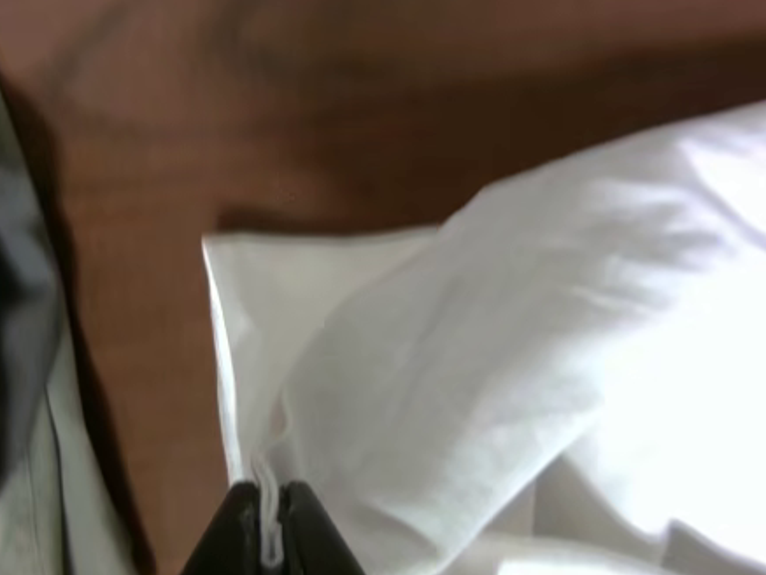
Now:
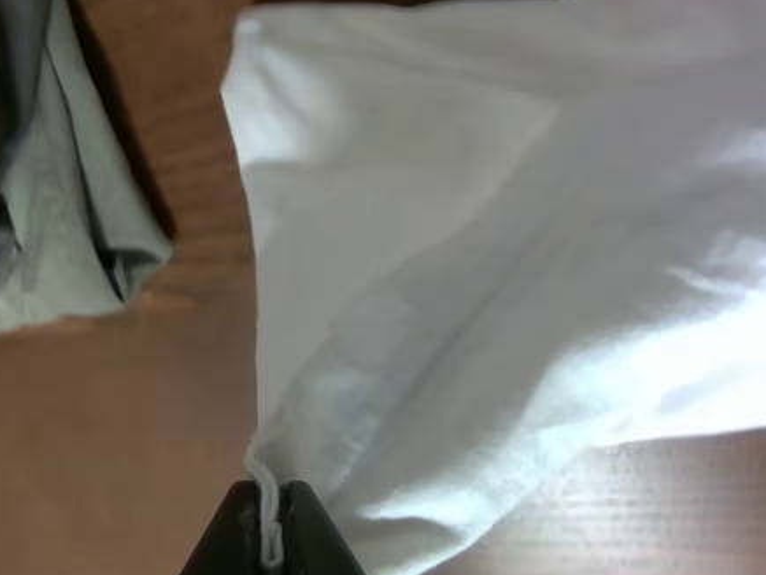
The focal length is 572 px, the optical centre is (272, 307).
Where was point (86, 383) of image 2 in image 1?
out of view
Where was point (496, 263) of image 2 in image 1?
out of view
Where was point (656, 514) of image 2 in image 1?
out of view
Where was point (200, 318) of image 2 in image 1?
out of view
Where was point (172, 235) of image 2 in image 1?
out of view
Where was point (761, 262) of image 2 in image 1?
out of view
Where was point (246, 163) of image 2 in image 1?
hidden
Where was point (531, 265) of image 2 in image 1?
out of view
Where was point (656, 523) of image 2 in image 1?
out of view
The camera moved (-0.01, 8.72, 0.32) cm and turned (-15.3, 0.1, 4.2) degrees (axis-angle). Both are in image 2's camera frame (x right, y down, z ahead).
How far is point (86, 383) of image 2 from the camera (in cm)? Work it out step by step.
Same point in image 1: out of view, so can't triangulate
Depth ≈ 32.6 cm
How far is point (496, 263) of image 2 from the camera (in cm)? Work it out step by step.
Same point in image 1: out of view, so can't triangulate
Depth ≈ 20.8 cm
